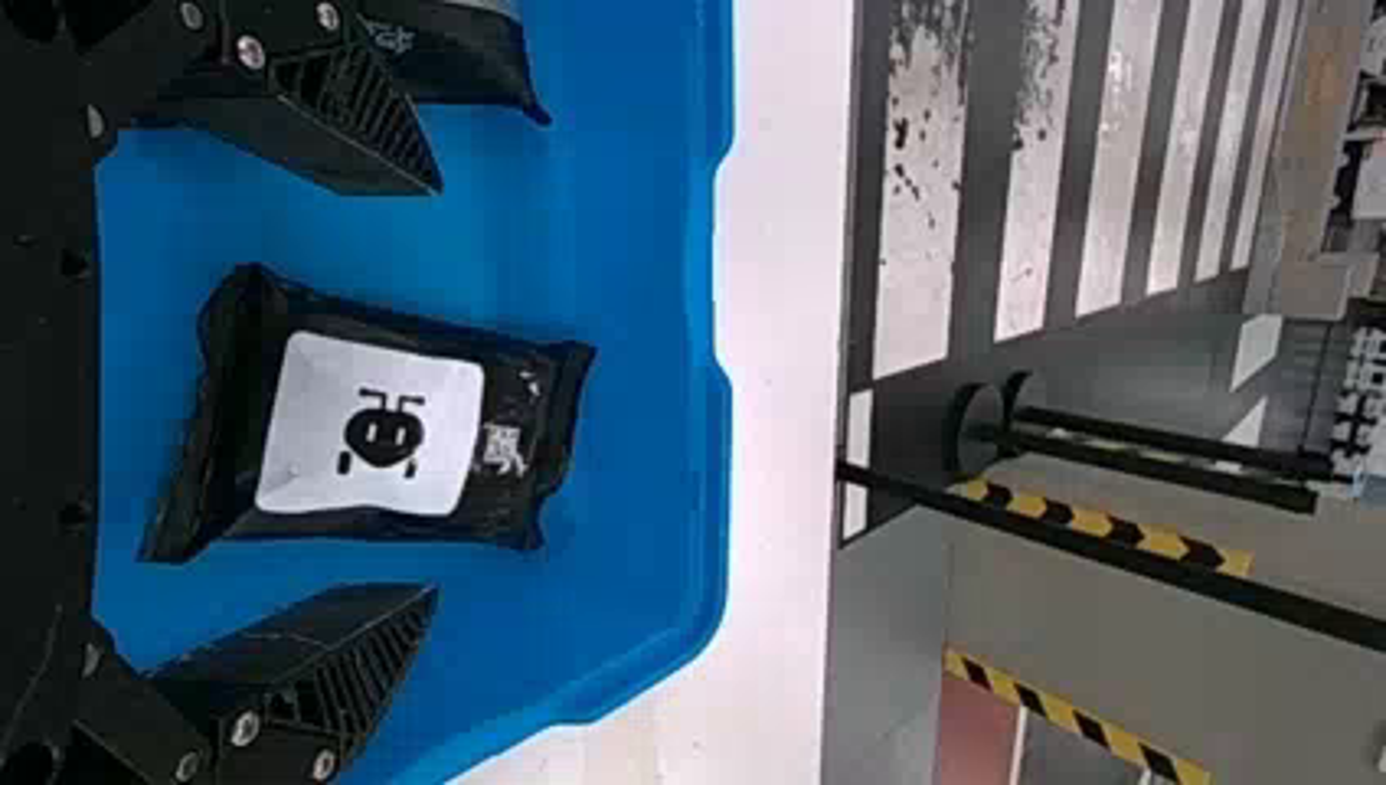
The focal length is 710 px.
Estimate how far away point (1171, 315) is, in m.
3.881
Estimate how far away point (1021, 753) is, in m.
3.310
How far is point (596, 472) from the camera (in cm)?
31.4
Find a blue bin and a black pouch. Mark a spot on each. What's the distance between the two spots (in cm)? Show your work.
Blue bin: pixel (557, 250), depth ≈ 29.5 cm
Black pouch: pixel (384, 426), depth ≈ 23.5 cm
Gap across the image ≈ 8.5 cm
Depth gap = 29.5 − 23.5 = 6.0 cm
Distance = √(gap across the image² + depth gap²) = √(8.5² + 6.0²) = 10.4 cm
